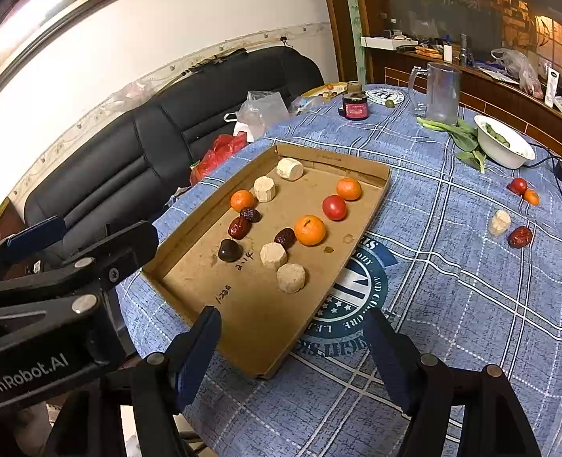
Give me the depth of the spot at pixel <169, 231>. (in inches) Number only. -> 13.7
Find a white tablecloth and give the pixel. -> Not in this picture.
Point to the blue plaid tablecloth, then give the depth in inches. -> <472, 309>, 7.3in
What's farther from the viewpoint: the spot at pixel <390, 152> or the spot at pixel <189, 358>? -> spot at pixel <390, 152>
